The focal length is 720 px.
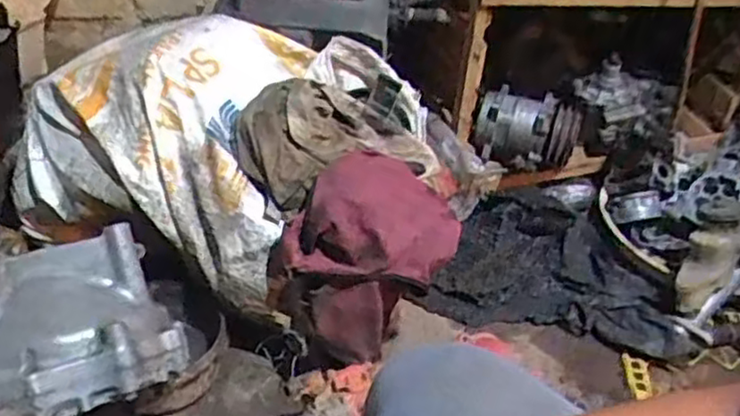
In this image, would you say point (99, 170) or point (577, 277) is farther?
point (577, 277)

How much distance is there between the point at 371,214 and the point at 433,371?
0.483m

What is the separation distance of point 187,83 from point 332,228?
309 mm

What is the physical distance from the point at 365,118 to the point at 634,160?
1.849 ft

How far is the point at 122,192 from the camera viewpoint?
3.220 ft

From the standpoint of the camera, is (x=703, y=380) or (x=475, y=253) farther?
(x=475, y=253)

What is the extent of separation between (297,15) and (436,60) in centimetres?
29.1

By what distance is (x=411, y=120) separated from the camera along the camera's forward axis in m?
1.104

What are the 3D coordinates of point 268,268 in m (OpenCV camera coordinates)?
(-0.135, 0.081, 0.955)

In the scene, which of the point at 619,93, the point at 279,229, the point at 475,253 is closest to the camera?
the point at 279,229

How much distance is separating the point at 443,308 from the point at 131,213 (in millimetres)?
507

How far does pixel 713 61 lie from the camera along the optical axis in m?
1.430

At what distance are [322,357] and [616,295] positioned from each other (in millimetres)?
531

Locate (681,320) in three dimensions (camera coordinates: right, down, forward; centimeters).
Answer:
(48.7, 17.7, 112.0)

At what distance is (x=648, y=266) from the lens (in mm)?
1247

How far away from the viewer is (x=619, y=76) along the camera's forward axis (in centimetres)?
137.3

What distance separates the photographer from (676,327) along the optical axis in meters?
1.116

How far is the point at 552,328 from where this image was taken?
3.752 feet

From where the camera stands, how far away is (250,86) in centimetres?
106.8

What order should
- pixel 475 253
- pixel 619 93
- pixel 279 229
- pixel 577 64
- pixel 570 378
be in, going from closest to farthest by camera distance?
1. pixel 279 229
2. pixel 570 378
3. pixel 475 253
4. pixel 619 93
5. pixel 577 64

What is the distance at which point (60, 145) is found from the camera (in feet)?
3.484

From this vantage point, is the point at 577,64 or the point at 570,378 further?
the point at 577,64

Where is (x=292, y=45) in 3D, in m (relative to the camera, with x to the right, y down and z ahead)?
(-0.120, -0.253, 1.108)
